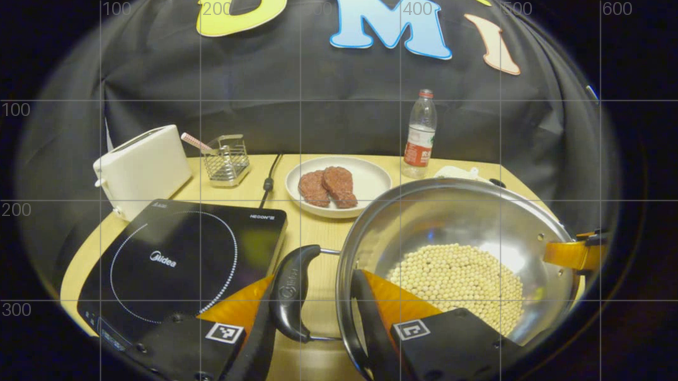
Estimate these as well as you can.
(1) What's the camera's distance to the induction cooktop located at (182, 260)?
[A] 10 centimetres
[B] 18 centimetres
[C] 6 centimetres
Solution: B
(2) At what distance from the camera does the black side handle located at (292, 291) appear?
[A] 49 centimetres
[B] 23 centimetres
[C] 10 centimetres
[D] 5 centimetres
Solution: C
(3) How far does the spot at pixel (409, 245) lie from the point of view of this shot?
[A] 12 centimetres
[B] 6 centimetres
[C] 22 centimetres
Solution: C
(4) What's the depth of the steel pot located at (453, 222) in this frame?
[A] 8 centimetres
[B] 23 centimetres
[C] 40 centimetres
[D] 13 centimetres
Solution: B
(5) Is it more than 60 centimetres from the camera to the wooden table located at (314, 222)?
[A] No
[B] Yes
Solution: A
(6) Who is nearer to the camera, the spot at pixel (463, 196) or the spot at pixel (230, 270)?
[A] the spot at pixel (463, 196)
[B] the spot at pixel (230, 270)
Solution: B
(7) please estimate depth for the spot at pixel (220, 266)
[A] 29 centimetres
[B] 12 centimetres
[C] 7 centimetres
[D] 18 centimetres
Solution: D
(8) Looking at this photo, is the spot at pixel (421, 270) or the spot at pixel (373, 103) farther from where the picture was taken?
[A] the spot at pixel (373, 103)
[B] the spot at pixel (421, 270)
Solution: A
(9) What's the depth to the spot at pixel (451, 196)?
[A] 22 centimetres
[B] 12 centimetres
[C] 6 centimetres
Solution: A
